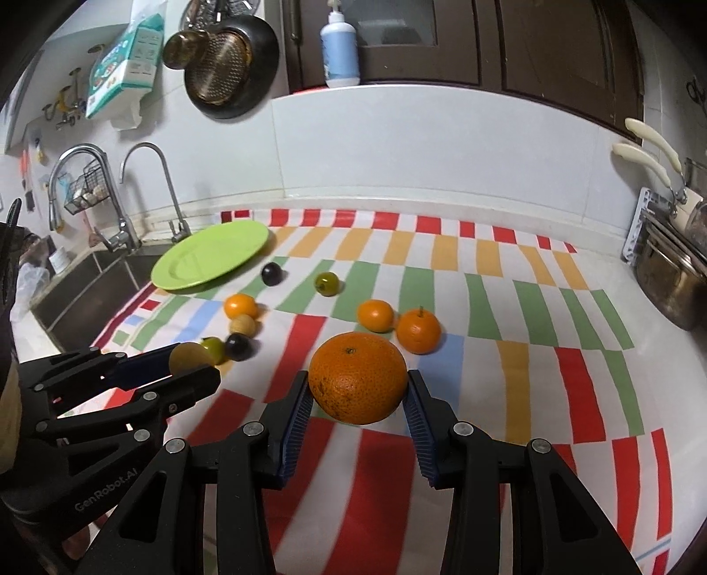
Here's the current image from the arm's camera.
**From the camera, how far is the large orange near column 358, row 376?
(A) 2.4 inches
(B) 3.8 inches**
B

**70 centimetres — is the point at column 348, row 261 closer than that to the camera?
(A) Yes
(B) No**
A

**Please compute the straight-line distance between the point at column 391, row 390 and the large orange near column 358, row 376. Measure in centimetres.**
1.4 centimetres

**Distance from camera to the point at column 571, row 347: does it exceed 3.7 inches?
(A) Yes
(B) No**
A

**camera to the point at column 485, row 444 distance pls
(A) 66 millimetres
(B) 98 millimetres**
A

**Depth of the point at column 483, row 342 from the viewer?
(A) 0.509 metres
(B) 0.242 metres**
B

